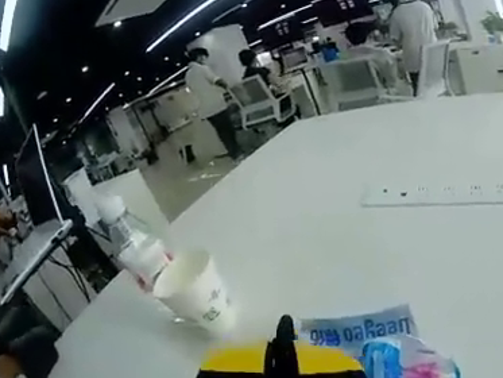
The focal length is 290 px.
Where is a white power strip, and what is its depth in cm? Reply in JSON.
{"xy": [421, 193], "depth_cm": 38.1}
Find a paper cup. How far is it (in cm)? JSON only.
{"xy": [190, 286], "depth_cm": 26.0}
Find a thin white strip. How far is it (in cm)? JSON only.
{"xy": [178, 23], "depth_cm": 373.2}
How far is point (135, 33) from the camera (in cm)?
337.8
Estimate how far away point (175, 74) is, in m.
4.642
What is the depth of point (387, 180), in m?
0.450
